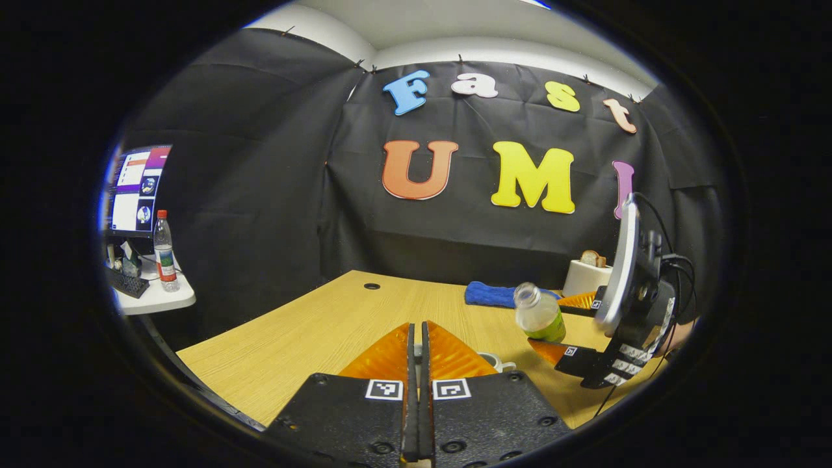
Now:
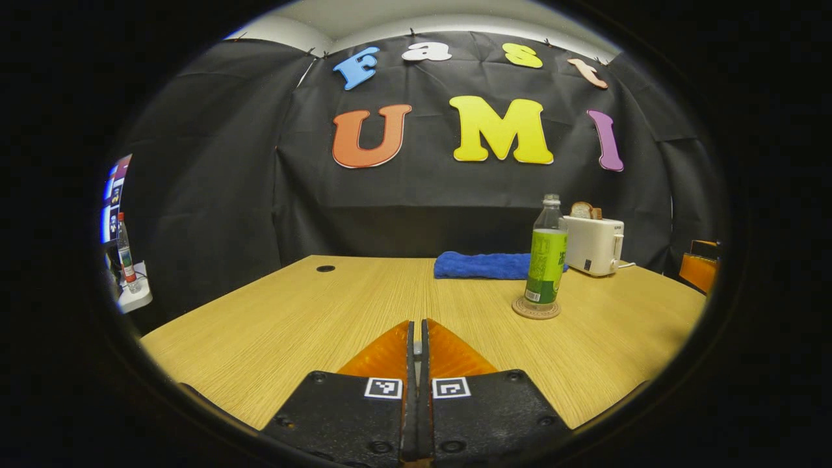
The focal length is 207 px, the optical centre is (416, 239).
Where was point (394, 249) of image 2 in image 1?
[429, 274]
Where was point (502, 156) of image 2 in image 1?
[531, 204]
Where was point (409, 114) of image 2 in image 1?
[456, 152]
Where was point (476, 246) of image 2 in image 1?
[499, 278]
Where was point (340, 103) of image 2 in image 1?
[390, 128]
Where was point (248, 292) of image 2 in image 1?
[307, 304]
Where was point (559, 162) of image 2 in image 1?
[579, 212]
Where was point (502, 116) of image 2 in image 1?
[537, 165]
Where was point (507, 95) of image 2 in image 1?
[544, 143]
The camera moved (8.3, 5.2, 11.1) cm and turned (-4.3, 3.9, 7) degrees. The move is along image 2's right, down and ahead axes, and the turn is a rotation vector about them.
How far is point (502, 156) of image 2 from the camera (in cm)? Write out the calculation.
In image 1: (531, 204)
Lens distortion: too large to triangulate
Depth ~ 56.9 cm
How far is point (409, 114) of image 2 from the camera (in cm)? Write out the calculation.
In image 1: (456, 152)
Lens distortion: too large to triangulate
Depth ~ 63.0 cm
